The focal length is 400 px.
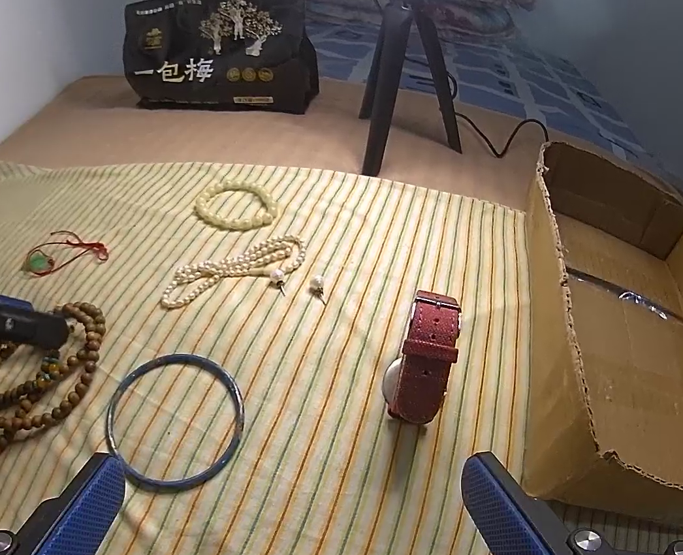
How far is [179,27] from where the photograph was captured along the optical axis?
372 millimetres

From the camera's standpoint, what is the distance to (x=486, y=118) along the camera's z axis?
0.455m

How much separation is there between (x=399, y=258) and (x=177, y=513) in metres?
0.189

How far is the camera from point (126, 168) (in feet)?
1.052

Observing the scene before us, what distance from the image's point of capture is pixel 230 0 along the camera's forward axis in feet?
1.124

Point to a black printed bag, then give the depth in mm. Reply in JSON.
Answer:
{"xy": [224, 55], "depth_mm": 386}

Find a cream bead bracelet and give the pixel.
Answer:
(237, 206)

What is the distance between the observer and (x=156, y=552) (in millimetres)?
122

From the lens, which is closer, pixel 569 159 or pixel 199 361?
pixel 199 361

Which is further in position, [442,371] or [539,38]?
[539,38]

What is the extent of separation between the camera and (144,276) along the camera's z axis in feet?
0.754

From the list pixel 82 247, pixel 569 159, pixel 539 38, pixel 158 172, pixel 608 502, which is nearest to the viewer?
pixel 608 502

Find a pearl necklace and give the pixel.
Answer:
[230,271]

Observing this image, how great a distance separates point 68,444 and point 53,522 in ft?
0.393

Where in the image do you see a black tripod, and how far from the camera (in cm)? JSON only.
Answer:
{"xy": [391, 59], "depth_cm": 29.8}

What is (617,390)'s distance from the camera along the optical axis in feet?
0.606

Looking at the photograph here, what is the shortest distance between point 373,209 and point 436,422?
16.1 centimetres

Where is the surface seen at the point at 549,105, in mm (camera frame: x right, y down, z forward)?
(376, -318, 606)

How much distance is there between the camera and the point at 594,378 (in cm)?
19.0

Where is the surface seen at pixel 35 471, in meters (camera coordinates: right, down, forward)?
(-0.148, 0.089, 0.136)

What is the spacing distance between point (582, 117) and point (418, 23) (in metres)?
0.494

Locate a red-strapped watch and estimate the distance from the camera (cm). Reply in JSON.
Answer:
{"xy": [423, 362], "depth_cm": 14.4}

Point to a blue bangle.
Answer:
(176, 419)
